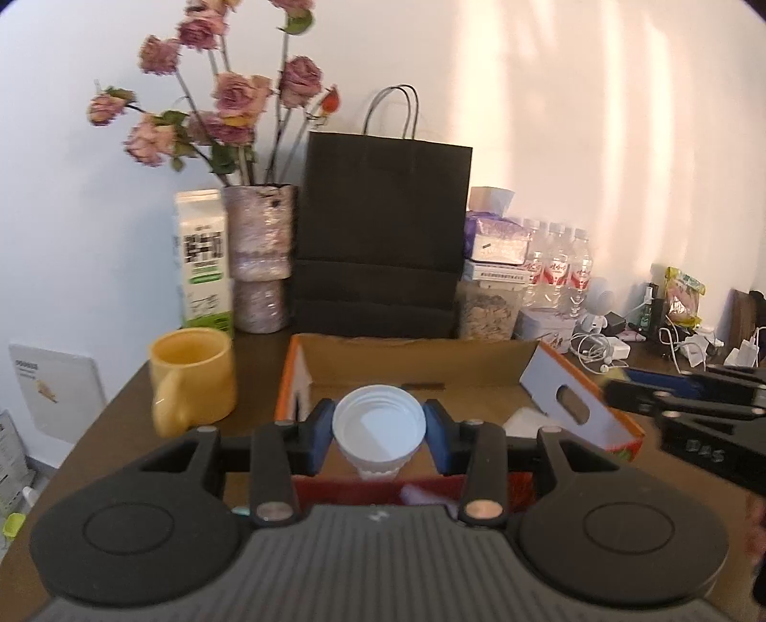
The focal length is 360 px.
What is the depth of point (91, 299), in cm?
63.5
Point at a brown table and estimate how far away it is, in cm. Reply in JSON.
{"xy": [120, 421], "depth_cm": 31.7}
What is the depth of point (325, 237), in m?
0.53
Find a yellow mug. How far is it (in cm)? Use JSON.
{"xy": [192, 383], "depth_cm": 31.7}
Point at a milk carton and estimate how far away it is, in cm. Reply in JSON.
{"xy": [204, 268], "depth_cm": 47.5}
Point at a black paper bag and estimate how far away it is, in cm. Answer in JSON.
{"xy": [383, 239], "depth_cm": 53.9}
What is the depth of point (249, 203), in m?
0.49
